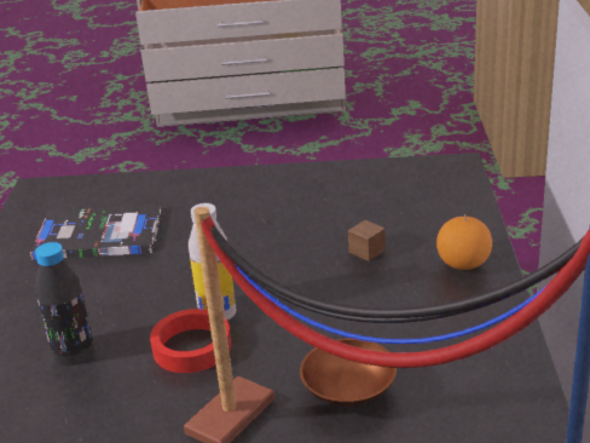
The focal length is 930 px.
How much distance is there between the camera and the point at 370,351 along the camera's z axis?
0.866 m

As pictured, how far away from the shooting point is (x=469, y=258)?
4.042ft

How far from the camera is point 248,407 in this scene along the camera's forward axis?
3.417ft

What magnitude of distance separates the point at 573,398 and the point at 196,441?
44.6 centimetres

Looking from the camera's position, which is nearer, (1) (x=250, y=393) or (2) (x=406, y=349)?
(1) (x=250, y=393)

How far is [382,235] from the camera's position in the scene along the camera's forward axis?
130.8 cm

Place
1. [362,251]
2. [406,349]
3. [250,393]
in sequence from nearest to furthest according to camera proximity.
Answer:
[250,393]
[406,349]
[362,251]

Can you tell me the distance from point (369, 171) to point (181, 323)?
483 millimetres

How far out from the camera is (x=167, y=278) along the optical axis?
1302mm

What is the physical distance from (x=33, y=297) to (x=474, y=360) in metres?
0.603

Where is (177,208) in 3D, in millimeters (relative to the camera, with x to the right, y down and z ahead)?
(-184, -20, 1470)

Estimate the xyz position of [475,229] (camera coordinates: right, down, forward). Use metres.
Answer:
(0.240, 0.010, 1.234)

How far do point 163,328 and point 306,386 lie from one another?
0.736 ft

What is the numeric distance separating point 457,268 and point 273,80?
1795 mm

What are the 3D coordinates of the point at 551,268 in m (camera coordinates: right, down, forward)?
(0.194, 0.035, 0.697)

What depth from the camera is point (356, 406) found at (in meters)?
1.052

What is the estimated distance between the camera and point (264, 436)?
40.21 inches

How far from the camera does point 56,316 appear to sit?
111.4cm

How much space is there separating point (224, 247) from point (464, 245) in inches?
16.87

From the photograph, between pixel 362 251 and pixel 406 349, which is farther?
pixel 362 251

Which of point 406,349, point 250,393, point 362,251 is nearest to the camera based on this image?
point 250,393

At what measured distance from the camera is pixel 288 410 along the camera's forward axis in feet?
3.456
